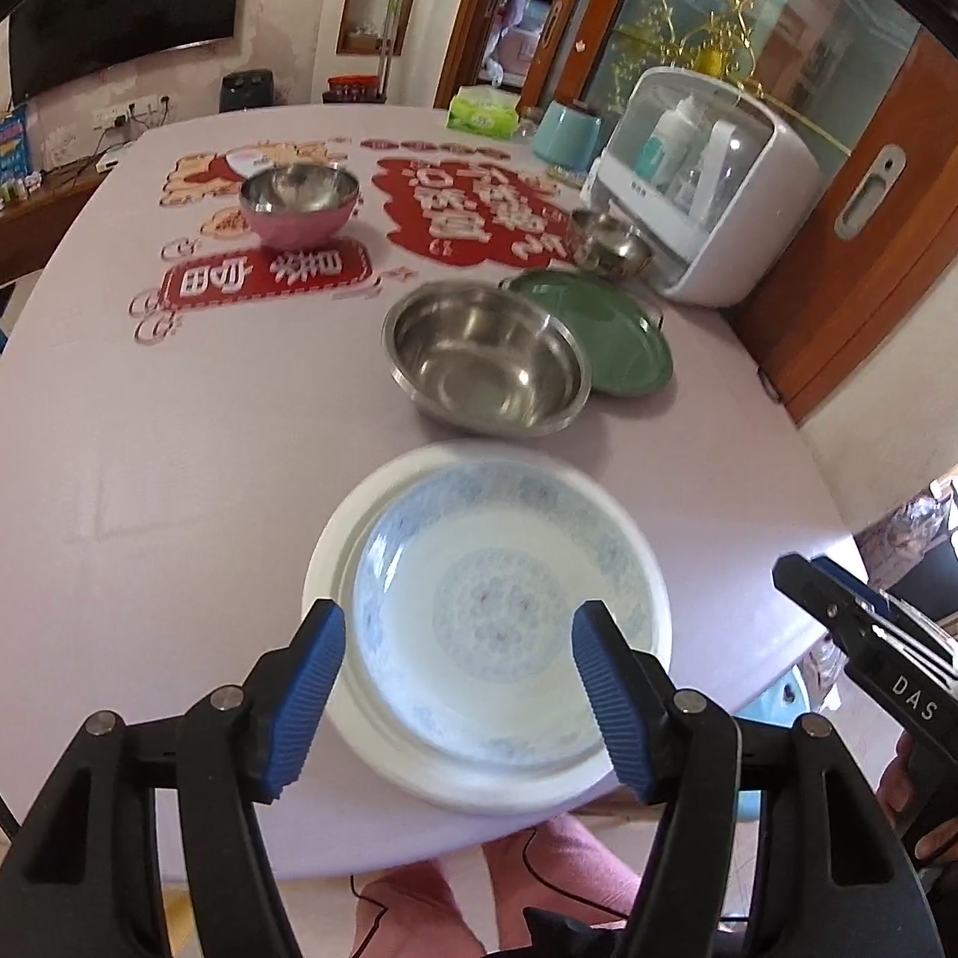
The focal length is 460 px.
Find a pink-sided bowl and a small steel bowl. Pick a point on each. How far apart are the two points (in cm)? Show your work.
Pink-sided bowl: at (275, 198), depth ≈ 37.6 cm
Small steel bowl: at (479, 356), depth ≈ 36.8 cm
Difference across the image ≈ 27.9 cm
Depth difference = 37.6 − 36.8 = 0.8 cm
Total distance = √(difference across the image² + depth difference²) = √(27.9² + 0.8²) = 27.9 cm
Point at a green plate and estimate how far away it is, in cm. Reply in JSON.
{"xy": [628, 352], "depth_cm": 41.7}
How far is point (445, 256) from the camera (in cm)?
44.7
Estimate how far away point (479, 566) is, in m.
0.286
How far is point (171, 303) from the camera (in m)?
0.342
